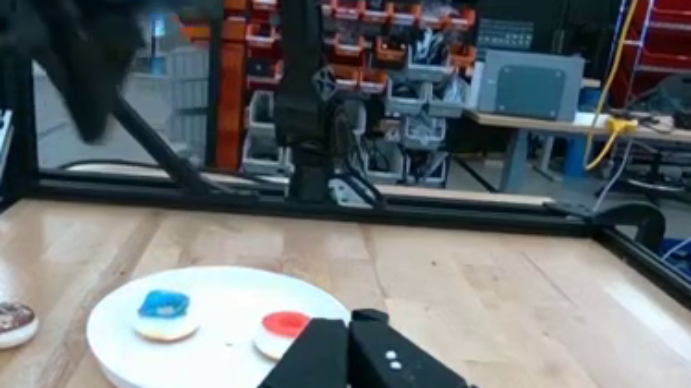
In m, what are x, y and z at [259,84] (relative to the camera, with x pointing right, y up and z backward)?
(-0.346, 0.434, -2.382)

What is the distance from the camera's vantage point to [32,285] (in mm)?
486

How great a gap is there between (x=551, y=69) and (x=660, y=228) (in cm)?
144.8

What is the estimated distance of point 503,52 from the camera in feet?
7.015

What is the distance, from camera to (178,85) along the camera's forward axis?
2.490 metres

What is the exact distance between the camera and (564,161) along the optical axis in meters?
3.712

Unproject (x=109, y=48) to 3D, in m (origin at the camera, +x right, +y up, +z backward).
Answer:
(-0.147, 0.091, -0.366)

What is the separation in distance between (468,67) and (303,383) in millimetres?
2196

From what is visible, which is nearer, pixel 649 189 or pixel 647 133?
pixel 647 133

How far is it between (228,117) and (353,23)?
0.667 m

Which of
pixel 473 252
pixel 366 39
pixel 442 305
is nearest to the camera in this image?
pixel 442 305

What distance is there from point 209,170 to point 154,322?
402mm

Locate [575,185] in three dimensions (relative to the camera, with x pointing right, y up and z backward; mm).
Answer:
(1264, 40, -3468)

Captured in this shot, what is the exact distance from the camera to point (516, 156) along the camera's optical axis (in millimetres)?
2481

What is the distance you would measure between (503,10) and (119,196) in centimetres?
335.3

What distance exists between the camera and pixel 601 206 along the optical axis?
0.814 m

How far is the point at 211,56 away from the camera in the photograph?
7.840 ft

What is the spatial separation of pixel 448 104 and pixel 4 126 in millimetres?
1648

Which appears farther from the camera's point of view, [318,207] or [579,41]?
[579,41]

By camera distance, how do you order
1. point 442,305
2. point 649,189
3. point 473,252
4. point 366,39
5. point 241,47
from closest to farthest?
point 442,305
point 473,252
point 366,39
point 241,47
point 649,189

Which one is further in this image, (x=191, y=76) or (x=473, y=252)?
(x=191, y=76)

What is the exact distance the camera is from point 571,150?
3.531 m

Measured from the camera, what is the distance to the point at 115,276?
52.4 centimetres
